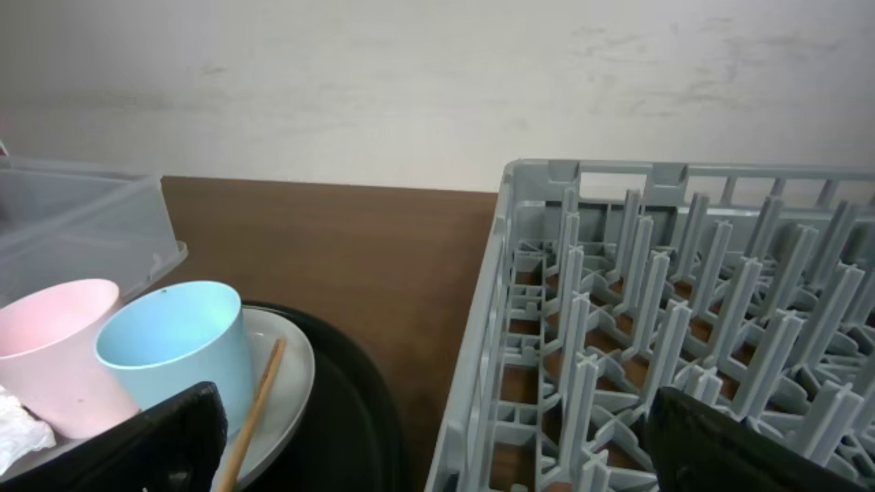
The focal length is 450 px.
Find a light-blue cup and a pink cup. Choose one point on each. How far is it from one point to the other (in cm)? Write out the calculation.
Light-blue cup: pixel (171, 340), depth ≈ 27.9 cm
Pink cup: pixel (69, 390), depth ≈ 25.6 cm
Offset across the image ≈ 5.2 cm
Depth offset = 27.9 - 25.6 = 2.3 cm
Distance = √(offset across the image² + depth offset²) = √(5.2² + 2.3²) = 5.7 cm
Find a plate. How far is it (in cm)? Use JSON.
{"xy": [268, 327], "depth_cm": 36.1}
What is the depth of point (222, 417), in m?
0.095
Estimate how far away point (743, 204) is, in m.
0.410
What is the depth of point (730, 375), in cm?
30.5
